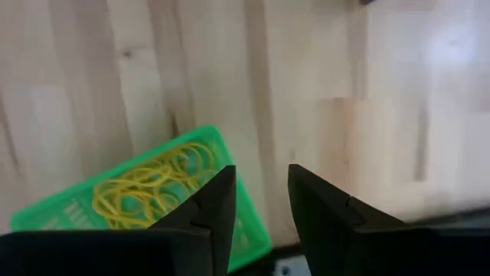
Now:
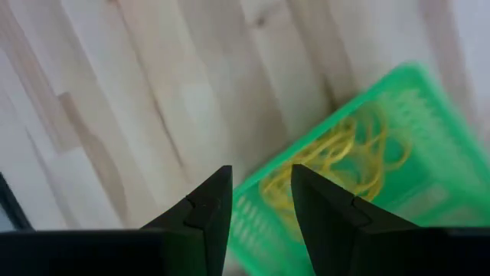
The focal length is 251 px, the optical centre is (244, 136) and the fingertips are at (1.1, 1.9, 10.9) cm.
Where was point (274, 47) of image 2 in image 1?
[134, 78]
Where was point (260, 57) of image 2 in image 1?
[121, 83]
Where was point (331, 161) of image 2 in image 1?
[160, 184]
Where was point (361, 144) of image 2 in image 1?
[190, 175]
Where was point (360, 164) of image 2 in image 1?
[186, 190]
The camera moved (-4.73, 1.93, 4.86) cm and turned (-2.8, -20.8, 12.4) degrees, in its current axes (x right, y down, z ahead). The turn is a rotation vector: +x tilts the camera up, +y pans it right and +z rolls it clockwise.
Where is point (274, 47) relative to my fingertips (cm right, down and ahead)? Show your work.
Same point in image 1: (134, 78)
Lens distortion: small
Without the rotation = (134, 78) rotated by (2.8, 20.8, -12.4) degrees = (220, 84)
Shift in x = 220 - 274 = -54 px
Pixels from centre = 220 - 244 = -24 px
Depth = (focal length × move right - pixels from centre × move ahead) / shift = (251 × (-4.73) - (-24) × 4.86) / (-54) = (-1187.23 - (-116.64)) / (-54) = -1070.59 / (-54) = 19.8 cm
Right of the camera = (x - centre x) × depth / focal length = (274 - 244) × 19.8 / 251 = 2.4 cm
Down from the camera = (y - centre y) × depth / focal length = (47 - 136) × 19.8 / 251 = -7.0 cm
Offset = (right, down, depth) - fingertips = (2.4, -7.0, 19.8) - (1.1, 1.9, 10.9) = (1.3, -8.9, 8.9) cm
Between the fingers? no
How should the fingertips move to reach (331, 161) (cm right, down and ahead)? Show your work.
Same point in image 1: (160, 184)
Lens distortion: small
Without the rotation = (160, 184) rotated by (2.8, 20.8, -12.4) degrees = (264, 176)
Shift in x = 264 - 331 = -67 px
Pixels from centre = 264 - 244 = 20 px
Depth = (focal length × move right - pixels from centre × move ahead) / shift = (251 × (-4.73) - 20 × 4.86) / (-67) = (-1187.23 - 97.2) / (-67) = -1284.43 / (-67) = 19.2 cm
Right of the camera = (x - centre x) × depth / focal length = (331 - 244) × 19.2 / 251 = 6.7 cm
Down from the camera = (y - centre y) × depth / focal length = (161 - 136) × 19.2 / 251 = 1.9 cm
Offset = (right, down, depth) - fingertips = (6.7, 1.9, 19.2) - (1.1, 1.9, 10.9) = (5.6, 0.0, 8.3) cm
Between the fingers? no
